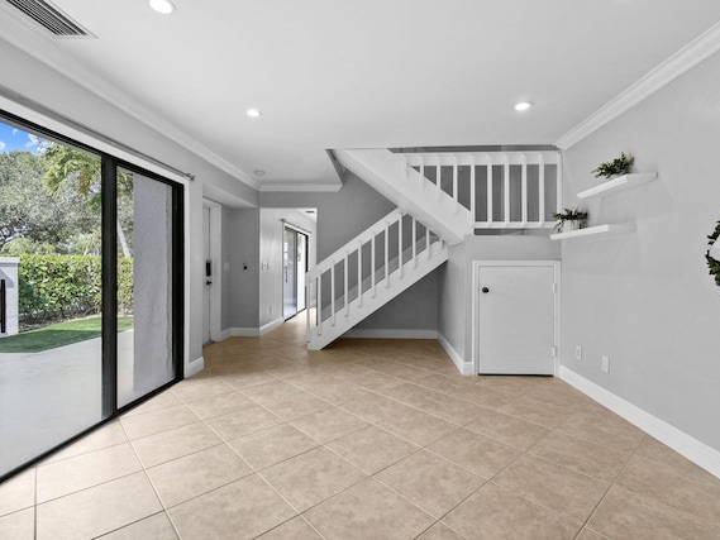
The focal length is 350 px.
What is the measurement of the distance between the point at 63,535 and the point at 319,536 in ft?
3.61

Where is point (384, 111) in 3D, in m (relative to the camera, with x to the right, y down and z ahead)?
(0.20, -1.30, 2.88)

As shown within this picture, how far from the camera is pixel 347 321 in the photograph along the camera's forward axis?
4.84 metres

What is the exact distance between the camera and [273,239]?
6.51m

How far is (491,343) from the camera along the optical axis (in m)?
3.74

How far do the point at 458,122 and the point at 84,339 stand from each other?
11.3 feet

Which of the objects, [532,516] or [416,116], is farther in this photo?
[416,116]

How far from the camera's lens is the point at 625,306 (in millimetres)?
2661

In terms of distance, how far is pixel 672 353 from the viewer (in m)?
2.25

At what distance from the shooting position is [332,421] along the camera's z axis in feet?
8.62

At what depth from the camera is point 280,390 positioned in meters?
3.30

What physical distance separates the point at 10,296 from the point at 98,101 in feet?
4.66

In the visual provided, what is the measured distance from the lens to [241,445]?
2.28m

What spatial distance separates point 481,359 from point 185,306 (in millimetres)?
3148

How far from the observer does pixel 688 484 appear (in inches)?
73.6

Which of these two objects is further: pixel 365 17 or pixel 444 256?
pixel 444 256

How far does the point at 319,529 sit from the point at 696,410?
2301 millimetres

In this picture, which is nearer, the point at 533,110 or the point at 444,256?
the point at 533,110

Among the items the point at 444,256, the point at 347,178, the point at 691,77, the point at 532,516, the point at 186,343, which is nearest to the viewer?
the point at 532,516

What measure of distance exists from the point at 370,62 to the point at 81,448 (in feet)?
10.1

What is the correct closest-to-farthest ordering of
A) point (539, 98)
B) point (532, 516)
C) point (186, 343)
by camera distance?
point (532, 516), point (539, 98), point (186, 343)

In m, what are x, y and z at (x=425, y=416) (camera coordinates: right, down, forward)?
(0.51, 1.14, 2.72)

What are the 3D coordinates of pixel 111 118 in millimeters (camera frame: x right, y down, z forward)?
(-1823, -1118, 2600)
